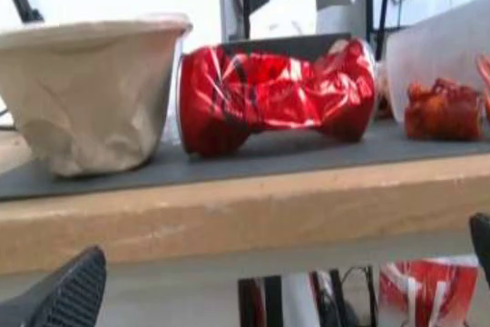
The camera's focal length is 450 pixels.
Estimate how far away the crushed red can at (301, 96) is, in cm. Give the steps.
Actual size ≈ 13.0 cm
Opposite edges: (178, 102), (374, 93)
Size in the image = sqrt((374 - 178)^2 + (102 - 93)^2) = 196 px
Distance = focal length * actual size / size in the image = 450 * 13.0 / 196 = 29.8 cm
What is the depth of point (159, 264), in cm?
23.1
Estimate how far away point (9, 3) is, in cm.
83.2
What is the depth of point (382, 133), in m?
0.331
